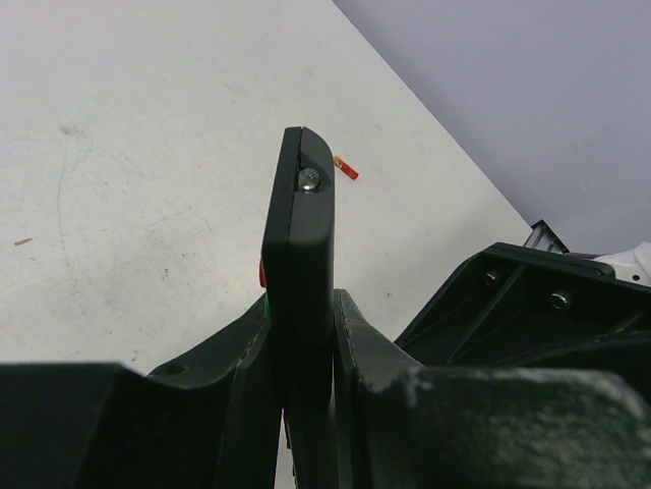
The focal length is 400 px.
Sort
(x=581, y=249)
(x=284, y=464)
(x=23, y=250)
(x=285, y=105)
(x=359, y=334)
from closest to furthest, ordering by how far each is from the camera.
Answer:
(x=284, y=464) < (x=359, y=334) < (x=23, y=250) < (x=285, y=105) < (x=581, y=249)

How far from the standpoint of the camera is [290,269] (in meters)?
0.080

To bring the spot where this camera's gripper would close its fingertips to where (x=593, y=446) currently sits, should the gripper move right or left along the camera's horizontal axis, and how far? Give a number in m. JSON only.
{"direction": "right", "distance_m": 0.030}

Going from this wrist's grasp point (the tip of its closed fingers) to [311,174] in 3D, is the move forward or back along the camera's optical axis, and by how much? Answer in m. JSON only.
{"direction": "back", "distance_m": 0.057}

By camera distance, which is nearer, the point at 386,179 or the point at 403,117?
the point at 386,179

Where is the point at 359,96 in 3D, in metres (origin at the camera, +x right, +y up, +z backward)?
(0.062, 0.262, -0.686)

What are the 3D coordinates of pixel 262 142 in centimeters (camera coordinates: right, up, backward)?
(-7.8, 13.8, -51.5)

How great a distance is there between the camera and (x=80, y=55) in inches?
17.29

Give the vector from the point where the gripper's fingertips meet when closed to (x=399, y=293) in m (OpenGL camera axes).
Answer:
(0.101, -0.039, -0.357)

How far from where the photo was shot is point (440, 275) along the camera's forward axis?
56.4 centimetres

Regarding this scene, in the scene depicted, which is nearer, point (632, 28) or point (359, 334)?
point (359, 334)

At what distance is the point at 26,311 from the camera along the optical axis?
30.1cm

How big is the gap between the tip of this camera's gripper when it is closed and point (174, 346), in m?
0.238

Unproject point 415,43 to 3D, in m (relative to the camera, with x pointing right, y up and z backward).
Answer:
(0.181, 0.405, -0.783)

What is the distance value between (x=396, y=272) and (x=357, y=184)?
0.138m

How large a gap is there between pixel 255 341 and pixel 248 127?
0.467 m

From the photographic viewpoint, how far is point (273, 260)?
3.11 inches

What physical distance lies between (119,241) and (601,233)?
78.1cm

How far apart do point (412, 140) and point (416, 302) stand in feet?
1.060

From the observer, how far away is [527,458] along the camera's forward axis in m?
0.031

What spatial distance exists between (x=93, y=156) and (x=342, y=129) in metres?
0.351

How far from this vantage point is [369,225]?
1.768 ft

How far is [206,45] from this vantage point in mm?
553

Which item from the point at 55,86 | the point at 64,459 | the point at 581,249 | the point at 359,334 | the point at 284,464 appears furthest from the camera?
the point at 581,249

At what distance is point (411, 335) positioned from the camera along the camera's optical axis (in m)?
0.157

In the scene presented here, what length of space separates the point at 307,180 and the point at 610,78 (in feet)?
2.433

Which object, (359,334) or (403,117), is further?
(403,117)
